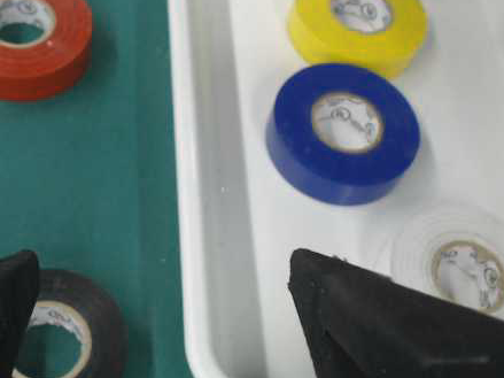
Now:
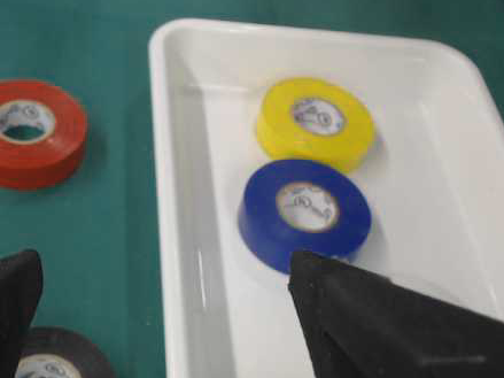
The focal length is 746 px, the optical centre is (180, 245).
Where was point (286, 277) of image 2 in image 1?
[319, 204]
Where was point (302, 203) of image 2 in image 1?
[340, 116]
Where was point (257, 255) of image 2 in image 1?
[288, 180]
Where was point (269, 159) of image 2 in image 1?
[303, 63]
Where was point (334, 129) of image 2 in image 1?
[380, 24]
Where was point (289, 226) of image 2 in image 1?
[325, 146]
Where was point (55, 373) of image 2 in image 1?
[60, 320]
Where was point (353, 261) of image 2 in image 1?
[395, 184]
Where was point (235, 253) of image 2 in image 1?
[263, 177]
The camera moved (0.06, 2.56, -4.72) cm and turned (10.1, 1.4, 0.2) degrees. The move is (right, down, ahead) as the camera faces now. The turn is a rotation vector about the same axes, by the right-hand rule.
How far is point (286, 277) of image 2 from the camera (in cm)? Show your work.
Same point in image 1: (319, 204)
Lens distortion: small
With the camera's turn undone = (319, 204) rotated by (-10.1, -1.4, -0.2) degrees = (301, 335)
Shift in y = 335 - 277 = 58 px
Pixels from centre = 335 - 245 = 90 px
Depth = (focal length × move down - pixels from centre × move ahead) / shift = (746 × 2.56 - 90 × (-4.72)) / 58 = (1909.76 - (-424.8)) / 58 = 2334.56 / 58 = 40.3 cm
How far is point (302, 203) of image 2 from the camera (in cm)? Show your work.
Same point in image 1: (340, 116)
Lens distortion: small
With the camera's turn undone = (340, 116) rotated by (-10.1, -1.4, -0.2) degrees = (319, 249)
Shift in y = 249 - 203 = 46 px
Pixels from centre = 249 - 245 = 4 px
Depth = (focal length × move down - pixels from centre × move ahead) / shift = (746 × 2.56 - 4 × (-4.72)) / 46 = (1909.76 - (-18.88)) / 46 = 1928.64 / 46 = 41.9 cm
